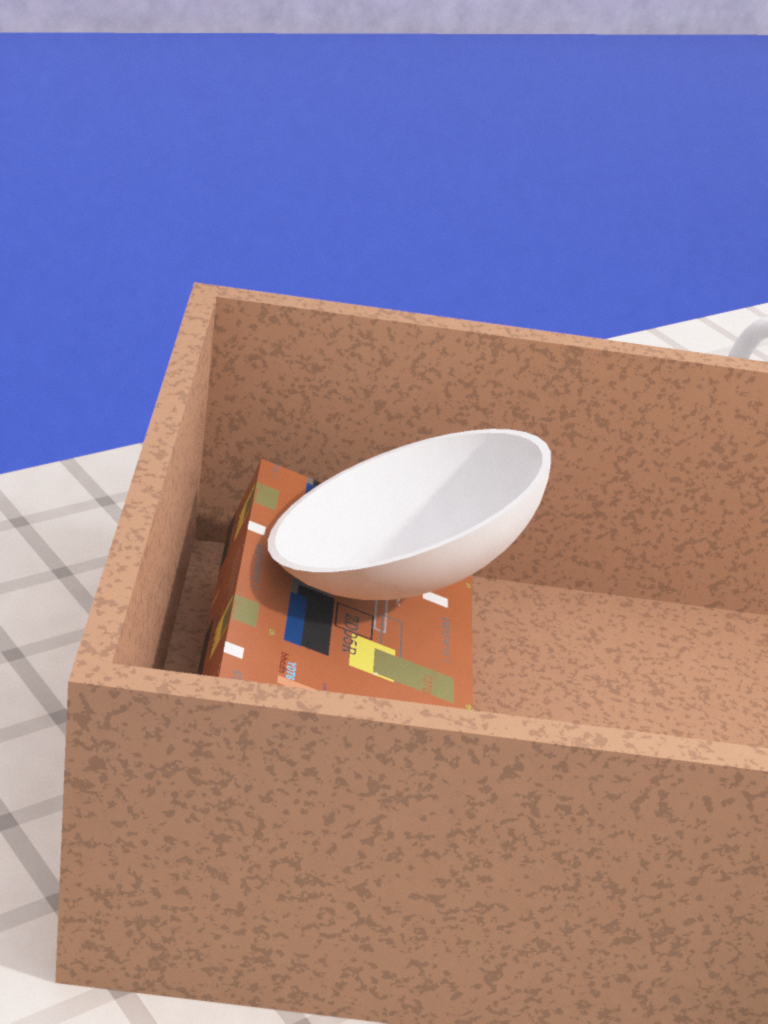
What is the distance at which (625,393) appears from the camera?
689 mm

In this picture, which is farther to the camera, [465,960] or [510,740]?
[465,960]

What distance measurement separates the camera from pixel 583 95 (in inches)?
147.36

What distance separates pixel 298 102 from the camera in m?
3.456

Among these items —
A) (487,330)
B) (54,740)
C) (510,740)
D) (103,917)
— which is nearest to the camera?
(510,740)

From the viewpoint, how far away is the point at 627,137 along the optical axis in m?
3.546

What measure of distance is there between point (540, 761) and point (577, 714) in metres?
0.201

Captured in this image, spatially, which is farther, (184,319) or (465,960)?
(184,319)

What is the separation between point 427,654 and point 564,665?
0.094m

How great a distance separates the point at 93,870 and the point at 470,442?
0.238 meters

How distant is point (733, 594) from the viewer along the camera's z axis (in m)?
0.740

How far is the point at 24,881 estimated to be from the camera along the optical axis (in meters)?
0.559

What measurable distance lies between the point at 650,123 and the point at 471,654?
125.40 inches

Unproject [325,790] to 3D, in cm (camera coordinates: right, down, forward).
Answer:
(-1.7, 7.9, 47.9)

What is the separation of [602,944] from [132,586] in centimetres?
17.7

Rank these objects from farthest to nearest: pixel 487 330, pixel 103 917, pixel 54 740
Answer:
pixel 487 330 → pixel 54 740 → pixel 103 917

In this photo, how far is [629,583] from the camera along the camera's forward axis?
0.739 meters

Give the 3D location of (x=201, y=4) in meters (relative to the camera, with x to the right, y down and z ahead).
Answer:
(-0.402, -1.117, 3.717)

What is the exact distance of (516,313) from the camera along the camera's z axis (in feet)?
9.014

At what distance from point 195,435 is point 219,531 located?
0.267ft

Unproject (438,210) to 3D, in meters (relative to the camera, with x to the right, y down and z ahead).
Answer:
(0.099, -0.548, 3.071)

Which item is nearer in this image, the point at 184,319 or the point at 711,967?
the point at 711,967

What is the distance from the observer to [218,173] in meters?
3.079
